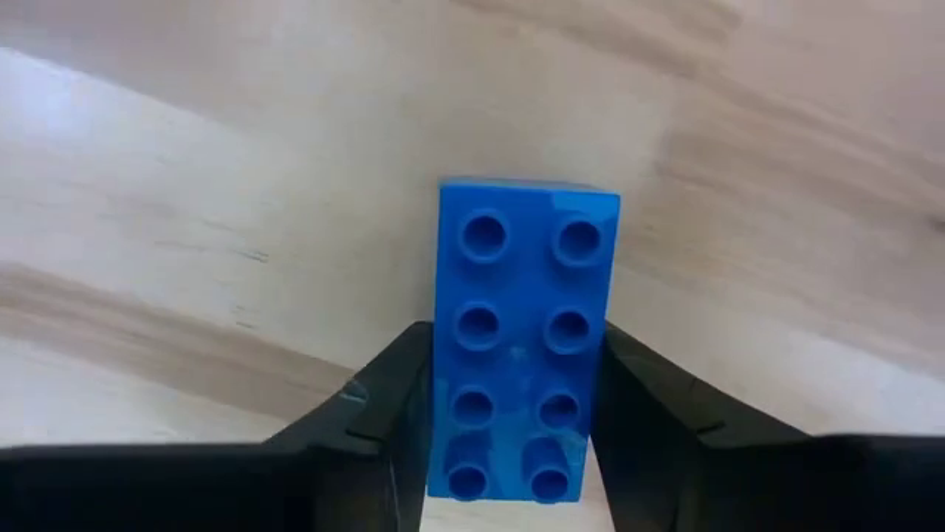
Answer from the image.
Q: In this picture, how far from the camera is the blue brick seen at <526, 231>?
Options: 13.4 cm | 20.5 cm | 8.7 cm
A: 8.7 cm
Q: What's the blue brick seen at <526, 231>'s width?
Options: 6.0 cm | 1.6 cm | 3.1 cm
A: 3.1 cm
